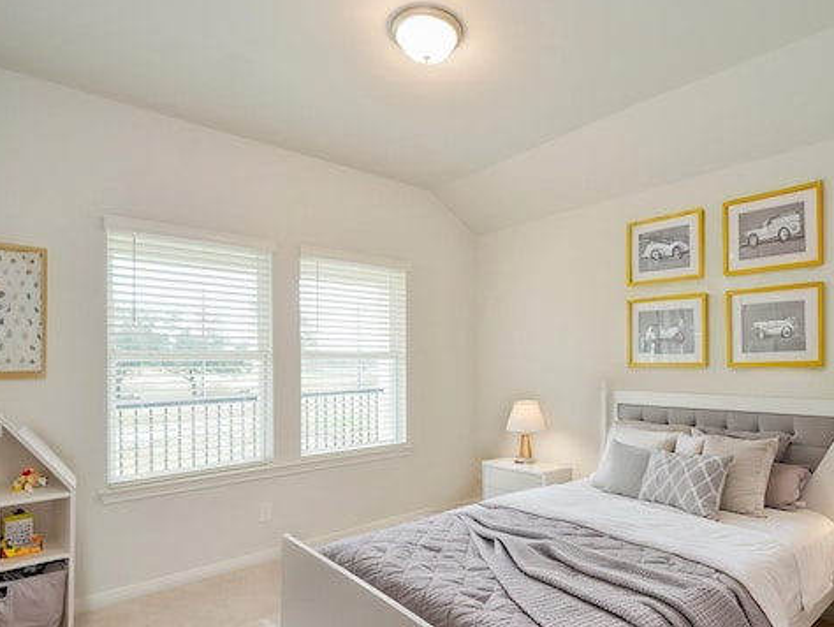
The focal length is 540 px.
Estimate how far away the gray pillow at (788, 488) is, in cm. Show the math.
Endpoints: (791, 464), (784, 509)
Real size ≈ 23.3 cm
Apparent size = √((791 − 784)² + (509 − 464)²) = 46 px
Depth = focal length × real size ÷ apparent size = 540 × 23.3 ÷ 46 = 273.5 cm
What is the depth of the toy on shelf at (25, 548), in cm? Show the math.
Endpoints: (0, 551), (42, 542)
Real size ≈ 19.7 cm
Apparent size = √((42 − 0)² + (551 − 542)²) = 43 px
Depth = focal length × real size ÷ apparent size = 540 × 19.7 ÷ 43 = 247.4 cm
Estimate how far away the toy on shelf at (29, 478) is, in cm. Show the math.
Endpoints: (13, 481), (47, 481)
Real size ≈ 16.2 cm
Apparent size = 47 − 13 = 34 px
Depth = focal length × real size ÷ apparent size = 540 × 16.2 ÷ 34 = 257.3 cm
